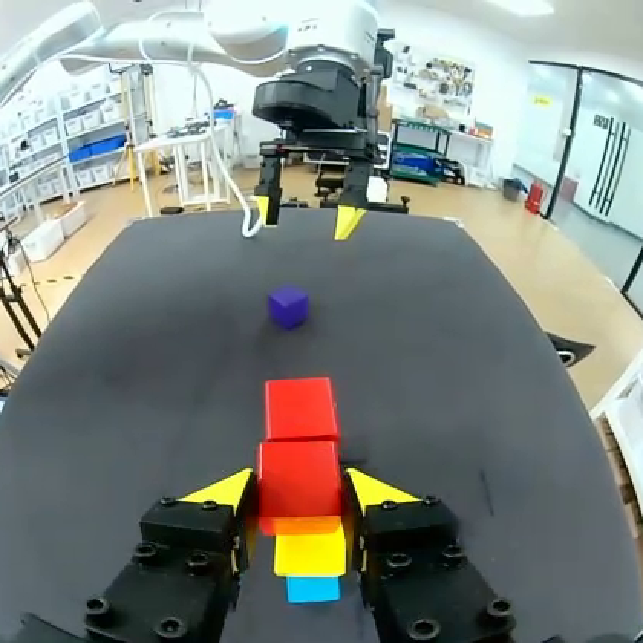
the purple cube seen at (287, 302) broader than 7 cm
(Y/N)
N.

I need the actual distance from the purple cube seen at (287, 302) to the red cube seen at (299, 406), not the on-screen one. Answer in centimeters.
~20.7 cm.

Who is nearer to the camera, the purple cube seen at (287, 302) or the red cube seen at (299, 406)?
The red cube.

